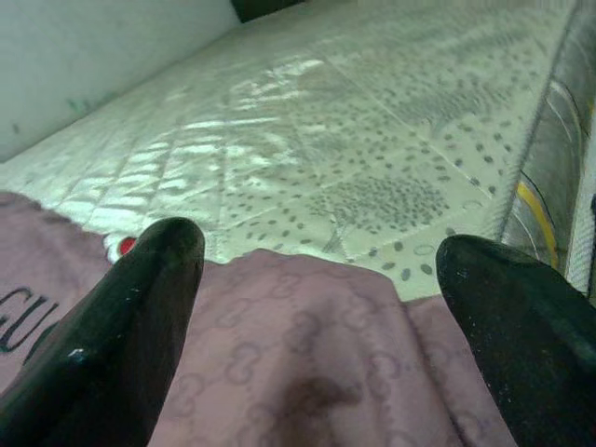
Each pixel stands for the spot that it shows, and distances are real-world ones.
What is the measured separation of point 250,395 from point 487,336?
0.313ft

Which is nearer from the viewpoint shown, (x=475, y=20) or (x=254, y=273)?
(x=254, y=273)

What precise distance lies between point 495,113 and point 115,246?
13.01 inches

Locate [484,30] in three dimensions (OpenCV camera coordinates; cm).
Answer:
(23.4, -24.2, 47.6)

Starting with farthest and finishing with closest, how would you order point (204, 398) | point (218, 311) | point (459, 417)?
point (218, 311), point (204, 398), point (459, 417)

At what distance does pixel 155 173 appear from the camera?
1.716 feet

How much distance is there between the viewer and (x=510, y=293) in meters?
0.072

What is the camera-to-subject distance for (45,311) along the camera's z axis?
0.263m

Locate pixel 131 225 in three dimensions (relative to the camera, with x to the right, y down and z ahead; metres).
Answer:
(-0.184, 0.004, 0.413)

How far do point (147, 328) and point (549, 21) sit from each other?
0.527 meters

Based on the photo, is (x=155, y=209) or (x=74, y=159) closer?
(x=155, y=209)

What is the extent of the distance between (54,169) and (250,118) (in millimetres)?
519

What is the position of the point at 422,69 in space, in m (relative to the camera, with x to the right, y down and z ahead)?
(0.146, -0.182, 0.450)

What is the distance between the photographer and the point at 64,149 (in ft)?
3.044

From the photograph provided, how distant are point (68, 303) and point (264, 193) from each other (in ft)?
0.587

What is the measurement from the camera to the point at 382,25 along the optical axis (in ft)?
2.308

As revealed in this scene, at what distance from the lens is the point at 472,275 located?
0.281 feet

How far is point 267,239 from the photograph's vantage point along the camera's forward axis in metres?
0.291

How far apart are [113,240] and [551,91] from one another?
15.23 inches

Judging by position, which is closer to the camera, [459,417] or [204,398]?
[459,417]

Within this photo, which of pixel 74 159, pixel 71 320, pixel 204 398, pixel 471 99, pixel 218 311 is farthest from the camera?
pixel 74 159

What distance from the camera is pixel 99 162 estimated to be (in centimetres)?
69.8

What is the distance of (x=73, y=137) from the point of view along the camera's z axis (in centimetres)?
102.3
